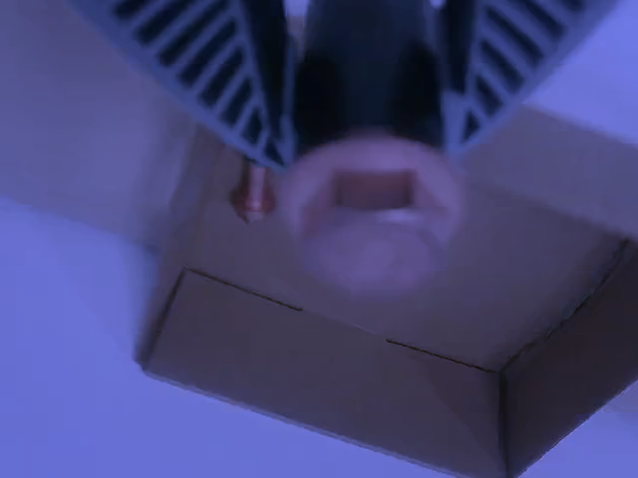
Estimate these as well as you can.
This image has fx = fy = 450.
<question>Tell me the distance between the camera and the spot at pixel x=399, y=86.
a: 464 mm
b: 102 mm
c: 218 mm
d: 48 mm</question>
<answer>b: 102 mm</answer>
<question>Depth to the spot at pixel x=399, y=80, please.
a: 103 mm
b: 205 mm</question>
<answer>a: 103 mm</answer>
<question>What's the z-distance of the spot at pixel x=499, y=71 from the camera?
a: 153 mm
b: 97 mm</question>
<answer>b: 97 mm</answer>
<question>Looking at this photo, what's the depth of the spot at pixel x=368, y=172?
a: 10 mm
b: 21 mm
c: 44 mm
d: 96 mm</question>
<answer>d: 96 mm</answer>
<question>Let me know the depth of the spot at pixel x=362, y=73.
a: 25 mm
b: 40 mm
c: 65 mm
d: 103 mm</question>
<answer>d: 103 mm</answer>
